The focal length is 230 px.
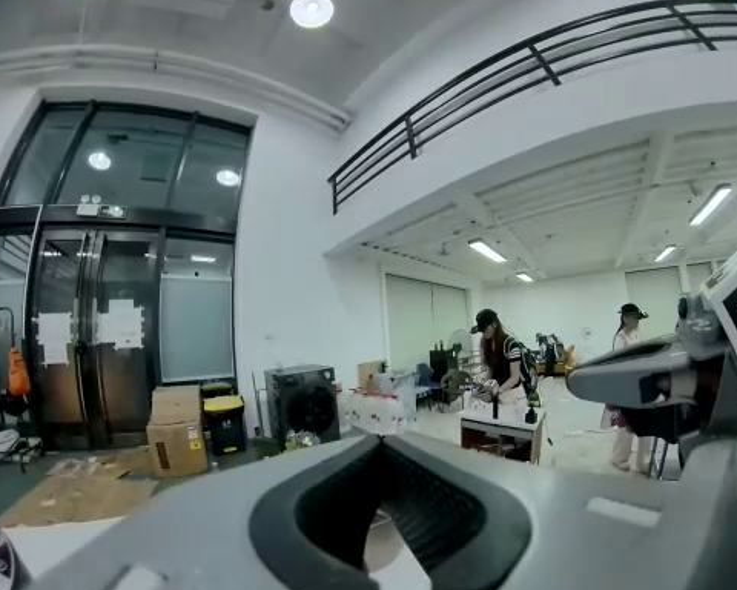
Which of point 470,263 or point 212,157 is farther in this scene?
point 470,263

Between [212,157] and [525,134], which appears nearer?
[525,134]

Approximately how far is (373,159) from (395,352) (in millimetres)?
3085

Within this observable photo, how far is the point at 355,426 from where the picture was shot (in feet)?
8.438

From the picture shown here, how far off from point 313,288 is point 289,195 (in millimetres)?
1374

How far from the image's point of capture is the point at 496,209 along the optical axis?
2644 millimetres

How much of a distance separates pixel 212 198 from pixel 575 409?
20.703 feet

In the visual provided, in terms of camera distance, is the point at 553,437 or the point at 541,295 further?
the point at 541,295

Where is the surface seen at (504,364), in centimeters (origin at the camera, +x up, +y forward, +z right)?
(-56.8, 171.1, 114.9)

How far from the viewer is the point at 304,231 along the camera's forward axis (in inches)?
126.65

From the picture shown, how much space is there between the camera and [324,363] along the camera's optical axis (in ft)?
10.106

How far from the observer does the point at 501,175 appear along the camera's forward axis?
5.521ft

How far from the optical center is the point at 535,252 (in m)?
3.937

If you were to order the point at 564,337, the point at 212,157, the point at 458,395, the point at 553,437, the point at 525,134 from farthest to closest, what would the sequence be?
the point at 564,337 → the point at 458,395 → the point at 212,157 → the point at 553,437 → the point at 525,134

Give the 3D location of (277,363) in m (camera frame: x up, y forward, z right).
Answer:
(-0.827, 2.671, -1.138)

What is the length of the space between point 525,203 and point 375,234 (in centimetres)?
188.4

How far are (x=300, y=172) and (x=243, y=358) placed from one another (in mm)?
2757

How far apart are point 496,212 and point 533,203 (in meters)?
0.473

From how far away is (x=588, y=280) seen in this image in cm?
453.6

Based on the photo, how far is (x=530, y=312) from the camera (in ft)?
18.076

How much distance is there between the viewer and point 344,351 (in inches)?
130.59

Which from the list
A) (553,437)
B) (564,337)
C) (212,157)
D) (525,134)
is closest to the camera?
(525,134)

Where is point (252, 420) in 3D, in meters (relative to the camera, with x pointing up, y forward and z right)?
(-1.455, 2.340, -1.398)
